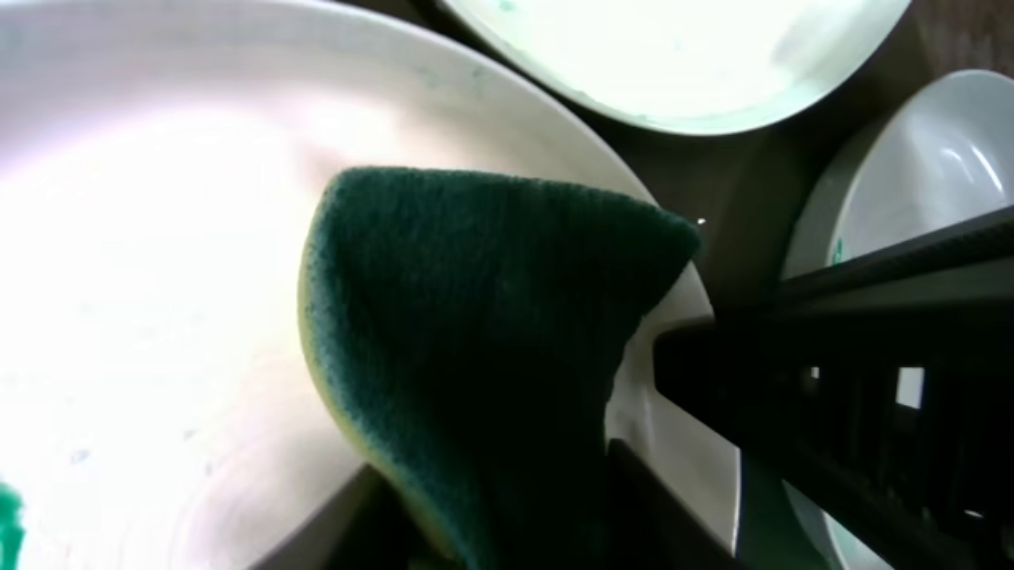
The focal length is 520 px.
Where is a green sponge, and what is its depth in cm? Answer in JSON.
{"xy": [484, 277], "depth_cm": 8.3}
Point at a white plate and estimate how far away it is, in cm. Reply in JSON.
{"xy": [192, 108], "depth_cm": 8.5}
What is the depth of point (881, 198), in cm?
17.9
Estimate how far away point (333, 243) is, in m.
0.073
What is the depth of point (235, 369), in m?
0.093
